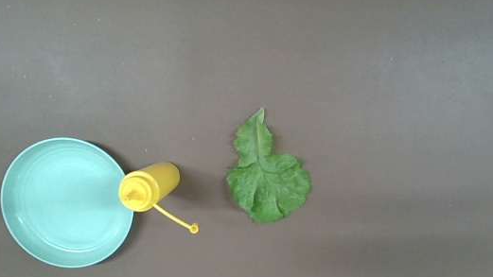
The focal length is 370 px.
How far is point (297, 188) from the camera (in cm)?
55.5
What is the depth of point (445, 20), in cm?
53.1
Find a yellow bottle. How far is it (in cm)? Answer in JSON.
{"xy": [150, 187], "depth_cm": 41.6}
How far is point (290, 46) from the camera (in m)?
0.535
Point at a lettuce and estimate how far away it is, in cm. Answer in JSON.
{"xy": [269, 175], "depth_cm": 55.2}
